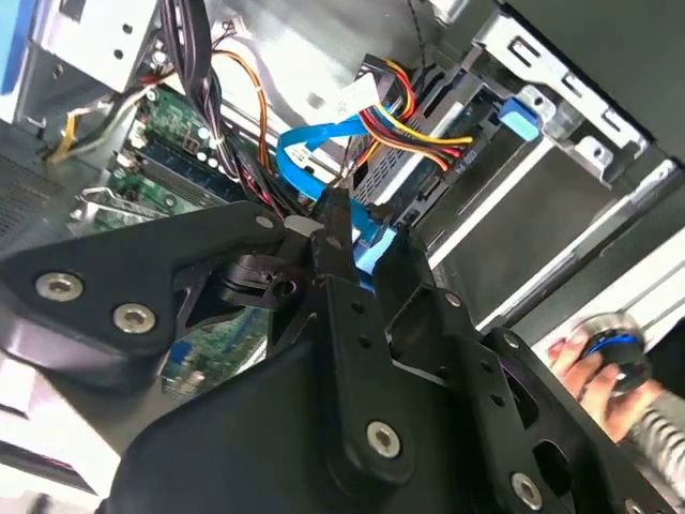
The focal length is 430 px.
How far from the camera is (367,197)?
0.227 meters

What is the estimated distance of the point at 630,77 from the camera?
0.148m

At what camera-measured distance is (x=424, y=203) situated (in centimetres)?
20.0

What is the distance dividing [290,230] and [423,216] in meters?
0.105

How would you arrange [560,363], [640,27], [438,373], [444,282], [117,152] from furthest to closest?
[560,363], [117,152], [444,282], [640,27], [438,373]

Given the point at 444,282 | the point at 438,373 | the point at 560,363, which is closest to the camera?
the point at 438,373

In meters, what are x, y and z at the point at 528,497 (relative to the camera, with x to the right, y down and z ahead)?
(0.029, 0.037, 0.065)

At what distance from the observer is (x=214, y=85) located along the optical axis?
0.244 m

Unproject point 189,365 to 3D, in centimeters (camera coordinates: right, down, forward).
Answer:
(-15.7, 11.5, 44.2)

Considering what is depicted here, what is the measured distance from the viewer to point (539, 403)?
101 mm

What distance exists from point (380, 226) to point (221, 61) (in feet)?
0.721

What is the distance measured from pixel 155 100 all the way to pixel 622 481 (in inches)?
13.28

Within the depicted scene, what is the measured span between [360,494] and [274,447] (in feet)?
0.045

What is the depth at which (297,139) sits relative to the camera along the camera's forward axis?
0.192 metres

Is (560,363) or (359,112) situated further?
(560,363)

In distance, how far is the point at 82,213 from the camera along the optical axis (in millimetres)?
335

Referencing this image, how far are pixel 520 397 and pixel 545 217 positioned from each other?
16.3cm

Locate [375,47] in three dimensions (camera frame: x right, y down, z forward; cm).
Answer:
(2.5, -14.9, 30.4)

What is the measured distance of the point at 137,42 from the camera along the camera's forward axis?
15.7 cm

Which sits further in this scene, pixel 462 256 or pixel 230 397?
pixel 462 256

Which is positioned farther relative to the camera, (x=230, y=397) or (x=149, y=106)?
(x=149, y=106)

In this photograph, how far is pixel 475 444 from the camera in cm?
7.3

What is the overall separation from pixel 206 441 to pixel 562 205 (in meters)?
0.227
